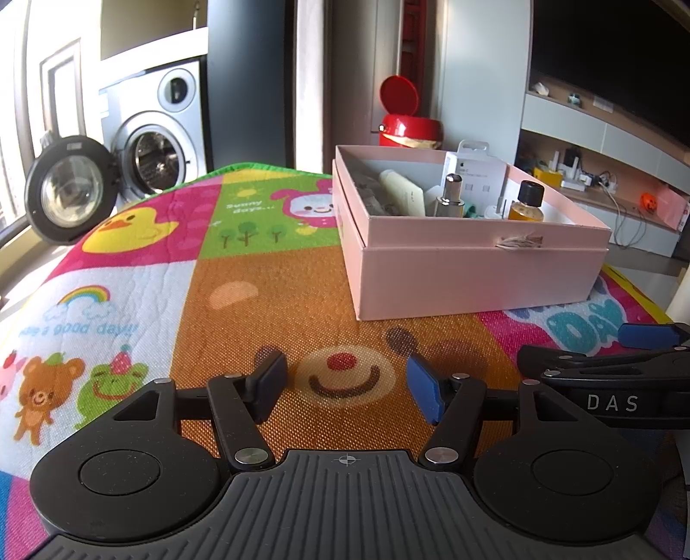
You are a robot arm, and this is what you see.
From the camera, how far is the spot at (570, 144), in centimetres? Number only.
157.0
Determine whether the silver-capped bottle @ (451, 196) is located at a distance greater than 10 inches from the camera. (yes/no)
No.
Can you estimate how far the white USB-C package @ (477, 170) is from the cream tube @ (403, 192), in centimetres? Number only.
11.2
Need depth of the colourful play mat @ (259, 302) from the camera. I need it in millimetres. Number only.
210
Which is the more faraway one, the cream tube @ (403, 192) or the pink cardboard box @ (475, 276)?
cream tube
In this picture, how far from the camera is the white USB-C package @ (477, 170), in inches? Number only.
12.1
